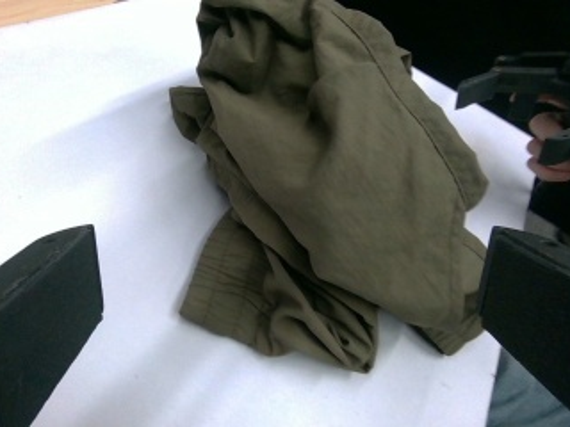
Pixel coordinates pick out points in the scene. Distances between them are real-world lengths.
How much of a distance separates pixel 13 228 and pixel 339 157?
0.21 m

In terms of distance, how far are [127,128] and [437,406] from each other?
0.31 metres

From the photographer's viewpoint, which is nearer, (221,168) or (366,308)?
(366,308)

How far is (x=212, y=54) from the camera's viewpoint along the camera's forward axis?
24.3 cm

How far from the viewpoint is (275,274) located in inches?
8.55

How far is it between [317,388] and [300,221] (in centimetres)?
11.4

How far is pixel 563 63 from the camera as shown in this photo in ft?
1.15

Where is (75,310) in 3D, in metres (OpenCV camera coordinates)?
(-0.043, 0.020, 0.077)

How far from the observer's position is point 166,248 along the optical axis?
26.1 centimetres

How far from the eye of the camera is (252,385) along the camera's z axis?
22.5 centimetres

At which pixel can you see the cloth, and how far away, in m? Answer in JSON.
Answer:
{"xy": [332, 178], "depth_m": 0.182}

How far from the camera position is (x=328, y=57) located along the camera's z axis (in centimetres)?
20.0

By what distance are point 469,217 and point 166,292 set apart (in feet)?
1.01

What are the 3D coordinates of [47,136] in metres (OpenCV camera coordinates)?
(-0.184, -0.060, 0.284)

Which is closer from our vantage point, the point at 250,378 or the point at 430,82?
the point at 250,378

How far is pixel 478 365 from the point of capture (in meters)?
0.29

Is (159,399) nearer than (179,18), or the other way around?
(159,399)

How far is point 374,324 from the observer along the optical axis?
0.22 m
